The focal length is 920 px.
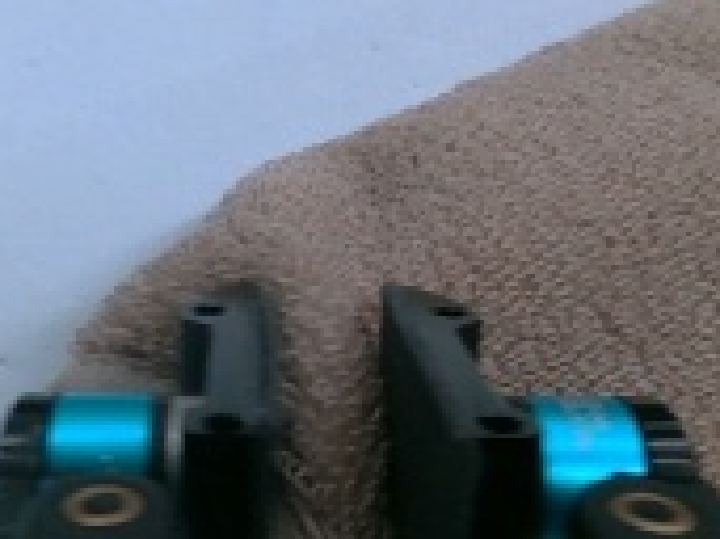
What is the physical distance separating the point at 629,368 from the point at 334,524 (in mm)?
52

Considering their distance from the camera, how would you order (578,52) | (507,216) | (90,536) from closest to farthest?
1. (90,536)
2. (507,216)
3. (578,52)

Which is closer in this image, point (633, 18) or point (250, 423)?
point (250, 423)

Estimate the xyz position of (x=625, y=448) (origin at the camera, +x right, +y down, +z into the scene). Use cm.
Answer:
(2.3, 1.6, 8.3)

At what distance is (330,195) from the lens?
12.6cm

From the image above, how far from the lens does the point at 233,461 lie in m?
0.075

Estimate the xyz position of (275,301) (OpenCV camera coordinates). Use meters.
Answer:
(-0.010, 0.004, 0.105)

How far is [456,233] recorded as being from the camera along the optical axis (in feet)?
0.427

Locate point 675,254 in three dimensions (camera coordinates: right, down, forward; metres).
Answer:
(0.045, -0.002, 0.140)

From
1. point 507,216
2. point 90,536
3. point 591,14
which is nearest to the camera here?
point 90,536

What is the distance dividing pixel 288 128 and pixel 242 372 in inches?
3.22

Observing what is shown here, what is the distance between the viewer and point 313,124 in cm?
16.1

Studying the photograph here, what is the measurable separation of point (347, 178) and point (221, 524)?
0.221ft

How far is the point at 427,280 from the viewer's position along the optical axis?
0.123 meters

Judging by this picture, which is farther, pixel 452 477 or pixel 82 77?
pixel 82 77

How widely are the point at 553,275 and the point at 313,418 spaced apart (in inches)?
1.89

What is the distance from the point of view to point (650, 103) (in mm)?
165

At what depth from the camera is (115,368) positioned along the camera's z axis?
10.3cm

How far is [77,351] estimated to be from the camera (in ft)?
0.371

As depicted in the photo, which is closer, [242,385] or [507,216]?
[242,385]

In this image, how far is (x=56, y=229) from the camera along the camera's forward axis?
5.28 inches
